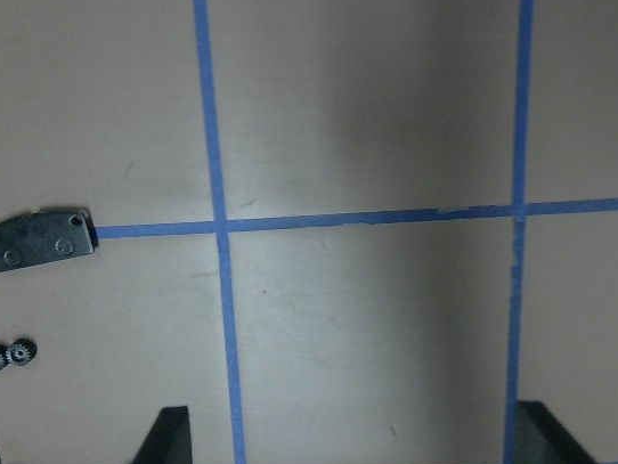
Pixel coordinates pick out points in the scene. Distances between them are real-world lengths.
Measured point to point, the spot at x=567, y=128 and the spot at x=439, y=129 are 99 mm apart.
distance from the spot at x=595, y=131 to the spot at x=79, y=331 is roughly 454 mm
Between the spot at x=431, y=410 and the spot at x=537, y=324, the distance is 118 mm.
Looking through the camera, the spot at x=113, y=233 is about 436 mm away.
